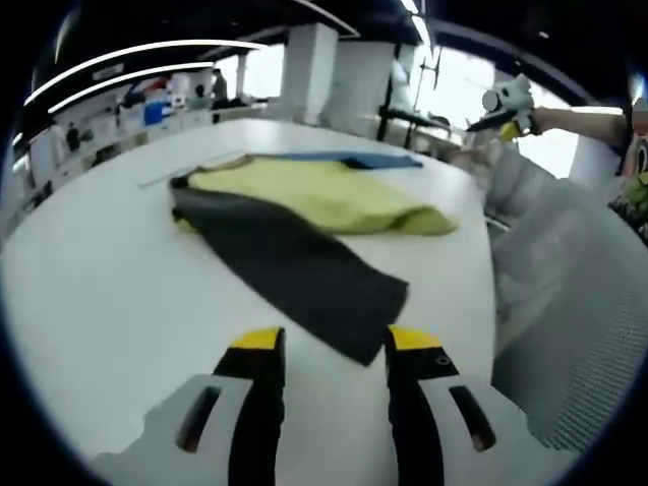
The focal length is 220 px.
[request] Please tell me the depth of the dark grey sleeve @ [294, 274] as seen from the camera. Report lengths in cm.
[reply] 18.7 centimeters.
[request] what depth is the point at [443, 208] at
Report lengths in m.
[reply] 0.336 meters, roughly.
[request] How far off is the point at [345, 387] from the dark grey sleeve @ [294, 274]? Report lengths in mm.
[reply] approx 105 millimeters
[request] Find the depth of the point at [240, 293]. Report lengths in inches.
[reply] About 6.5 inches from the camera.
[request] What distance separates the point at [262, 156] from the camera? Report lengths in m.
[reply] I'd say 0.438 meters.
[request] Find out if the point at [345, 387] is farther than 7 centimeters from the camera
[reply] Yes.
